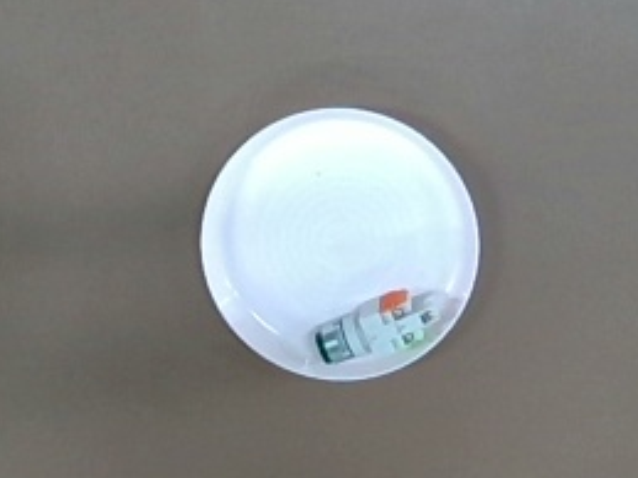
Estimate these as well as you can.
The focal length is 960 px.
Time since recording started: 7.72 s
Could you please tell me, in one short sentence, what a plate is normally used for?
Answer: A plate is normally used for holding or serving food.
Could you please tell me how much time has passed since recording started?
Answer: 7.72 seconds
Distance of pixel (560, 109) from the lens (inches)?
Answer: Approximately 24.3 in.
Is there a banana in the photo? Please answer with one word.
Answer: No
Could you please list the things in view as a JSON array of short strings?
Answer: ["white plate", "small white object with orange and green parts", "brownish-grey surface"]
How far is it from pixel (560, 109) over to the point at pixel (346, 225) (inches)?
Answer: Approximately 6.4 in.
What is the depth value of the point at pixel (346, 225) (inches)?
Answer: Approximately 25.3 in.
